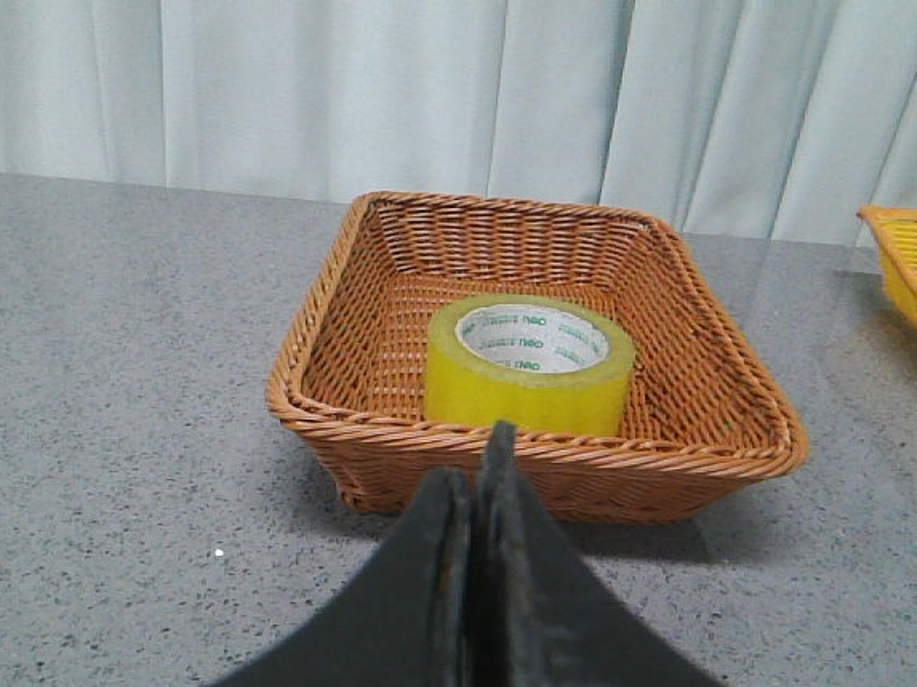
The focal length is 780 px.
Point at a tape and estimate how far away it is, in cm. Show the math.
Location: (560, 377)
Opposite edges: (428, 354), (630, 370)
Size in the image = sqrt((630 - 428)^2 + (370 - 354)^2) = 203 px
True size: about 10.2 cm
Depth = focal length * true size / size in the image = 780 * 10.2 / 203 = 39.2 cm
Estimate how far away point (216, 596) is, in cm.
32.1
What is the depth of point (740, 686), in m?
0.307
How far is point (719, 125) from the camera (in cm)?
77.1
